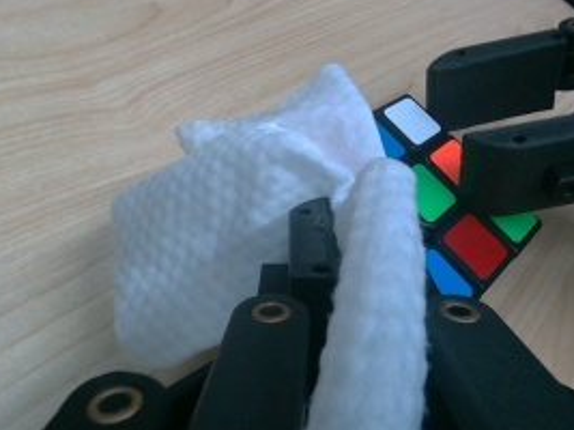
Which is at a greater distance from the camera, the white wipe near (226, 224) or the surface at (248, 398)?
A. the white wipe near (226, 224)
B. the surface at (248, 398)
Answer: A. the white wipe near (226, 224)
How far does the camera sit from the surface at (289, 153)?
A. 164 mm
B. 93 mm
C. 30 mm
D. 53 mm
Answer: B. 93 mm
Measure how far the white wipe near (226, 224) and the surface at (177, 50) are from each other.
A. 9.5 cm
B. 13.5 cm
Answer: B. 13.5 cm
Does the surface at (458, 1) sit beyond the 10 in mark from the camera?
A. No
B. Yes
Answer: B. Yes
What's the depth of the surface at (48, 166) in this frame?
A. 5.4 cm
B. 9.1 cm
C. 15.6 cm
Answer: C. 15.6 cm
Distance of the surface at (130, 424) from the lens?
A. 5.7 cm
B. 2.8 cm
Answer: A. 5.7 cm
